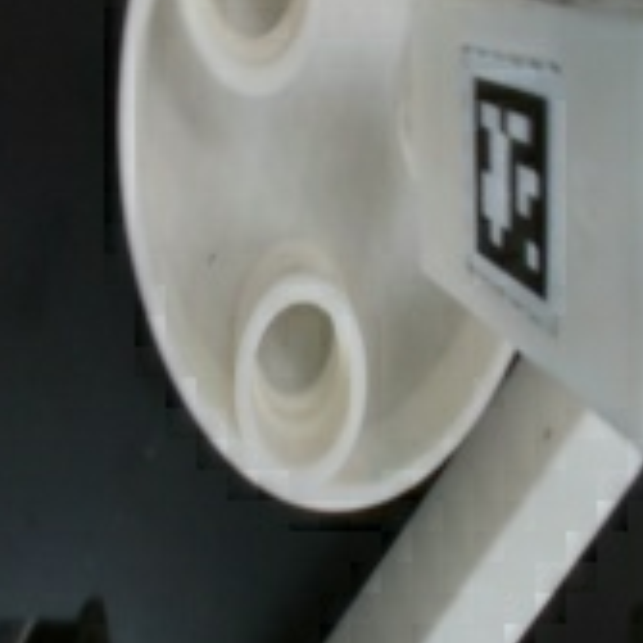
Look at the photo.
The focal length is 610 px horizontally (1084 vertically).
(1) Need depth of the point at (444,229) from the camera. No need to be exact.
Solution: 135 millimeters.
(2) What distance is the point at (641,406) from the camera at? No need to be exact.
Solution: 90 millimeters.
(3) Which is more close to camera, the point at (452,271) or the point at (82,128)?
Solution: The point at (452,271).
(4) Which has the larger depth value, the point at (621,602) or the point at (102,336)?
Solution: The point at (621,602).
